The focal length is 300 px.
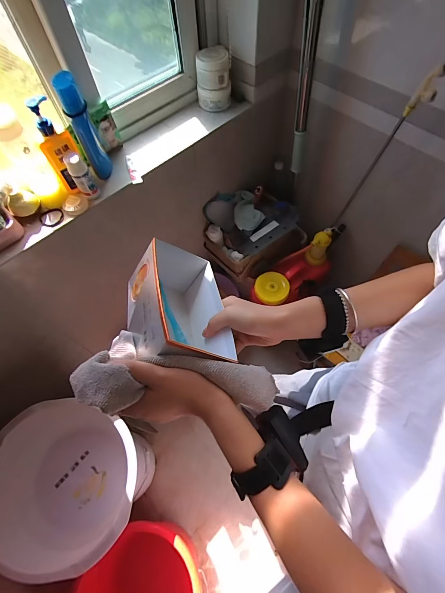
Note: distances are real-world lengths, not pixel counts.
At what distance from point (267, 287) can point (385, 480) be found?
2.735 feet

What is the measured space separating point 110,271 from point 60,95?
53.1cm

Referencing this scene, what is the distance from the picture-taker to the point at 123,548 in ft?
3.954

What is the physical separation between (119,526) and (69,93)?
3.156ft

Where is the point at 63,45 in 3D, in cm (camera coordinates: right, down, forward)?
(-31.3, -49.5, 58.3)

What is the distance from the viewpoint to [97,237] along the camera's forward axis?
3.006 feet

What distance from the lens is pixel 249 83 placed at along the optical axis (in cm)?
83.1

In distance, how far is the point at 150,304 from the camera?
0.344 meters

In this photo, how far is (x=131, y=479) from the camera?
76.7 cm

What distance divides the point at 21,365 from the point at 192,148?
808 millimetres

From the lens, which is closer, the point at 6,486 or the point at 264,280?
the point at 6,486

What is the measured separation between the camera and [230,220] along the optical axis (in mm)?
1096

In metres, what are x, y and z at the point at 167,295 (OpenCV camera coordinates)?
(-0.087, -0.001, 0.469)

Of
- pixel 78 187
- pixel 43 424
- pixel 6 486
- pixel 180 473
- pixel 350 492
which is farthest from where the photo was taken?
pixel 180 473

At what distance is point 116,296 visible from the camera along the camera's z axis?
1.052 meters

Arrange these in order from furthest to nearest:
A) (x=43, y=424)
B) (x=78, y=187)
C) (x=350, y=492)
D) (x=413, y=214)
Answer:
(x=413, y=214) → (x=43, y=424) → (x=78, y=187) → (x=350, y=492)

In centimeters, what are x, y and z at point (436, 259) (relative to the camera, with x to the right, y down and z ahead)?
(23.8, -4.1, 32.9)

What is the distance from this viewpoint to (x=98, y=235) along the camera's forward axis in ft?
2.996

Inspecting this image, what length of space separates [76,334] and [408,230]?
1.183 meters

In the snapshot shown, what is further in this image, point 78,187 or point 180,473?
point 180,473

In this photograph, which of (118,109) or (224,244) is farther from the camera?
(224,244)

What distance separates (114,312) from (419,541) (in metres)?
1.024

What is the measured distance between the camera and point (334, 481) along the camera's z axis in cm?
34.6
